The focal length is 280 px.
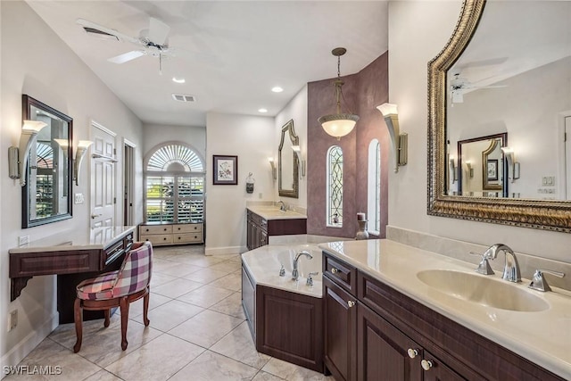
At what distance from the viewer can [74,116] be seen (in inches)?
124

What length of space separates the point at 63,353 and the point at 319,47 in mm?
3679

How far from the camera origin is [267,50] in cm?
306

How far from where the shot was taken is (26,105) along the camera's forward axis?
225 cm

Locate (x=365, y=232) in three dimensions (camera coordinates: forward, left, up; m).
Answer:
(2.86, -0.81, -0.43)

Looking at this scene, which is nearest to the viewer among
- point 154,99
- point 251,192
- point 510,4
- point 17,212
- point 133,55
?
point 510,4

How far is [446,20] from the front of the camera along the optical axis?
174 cm

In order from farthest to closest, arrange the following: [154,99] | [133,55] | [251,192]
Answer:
1. [251,192]
2. [154,99]
3. [133,55]

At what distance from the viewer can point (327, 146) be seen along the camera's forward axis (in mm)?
3916

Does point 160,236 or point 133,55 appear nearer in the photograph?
point 133,55

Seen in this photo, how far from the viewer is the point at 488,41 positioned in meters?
1.50

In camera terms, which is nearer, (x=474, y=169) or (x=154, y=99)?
(x=474, y=169)

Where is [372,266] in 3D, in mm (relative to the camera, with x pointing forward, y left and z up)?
(1502, -465, -406)

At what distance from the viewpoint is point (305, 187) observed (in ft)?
13.6

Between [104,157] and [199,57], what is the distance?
2.26 metres

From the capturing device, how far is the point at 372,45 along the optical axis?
2914mm

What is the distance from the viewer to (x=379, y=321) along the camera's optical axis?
140 cm

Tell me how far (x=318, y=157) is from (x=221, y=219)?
265 centimetres

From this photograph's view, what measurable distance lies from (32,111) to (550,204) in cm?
351

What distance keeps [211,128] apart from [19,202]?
12.3 ft

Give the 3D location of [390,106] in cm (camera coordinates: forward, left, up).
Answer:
(215, -80, 64)

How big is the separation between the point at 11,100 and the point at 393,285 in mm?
2902

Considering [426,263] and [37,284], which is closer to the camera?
[426,263]
